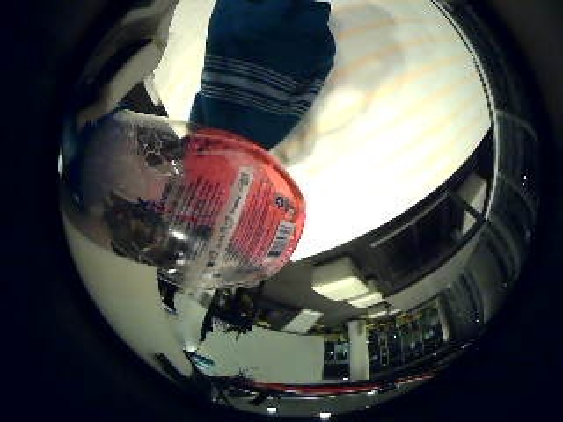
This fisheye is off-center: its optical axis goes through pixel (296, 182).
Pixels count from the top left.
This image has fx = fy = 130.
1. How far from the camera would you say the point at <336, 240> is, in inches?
Around 13.2 inches.
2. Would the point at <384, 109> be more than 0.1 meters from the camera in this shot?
Yep.
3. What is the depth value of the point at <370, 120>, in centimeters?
Around 22.4 centimeters.
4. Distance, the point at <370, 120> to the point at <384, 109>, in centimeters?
Around 3.9 centimeters.
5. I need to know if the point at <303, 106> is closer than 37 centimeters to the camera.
Yep.
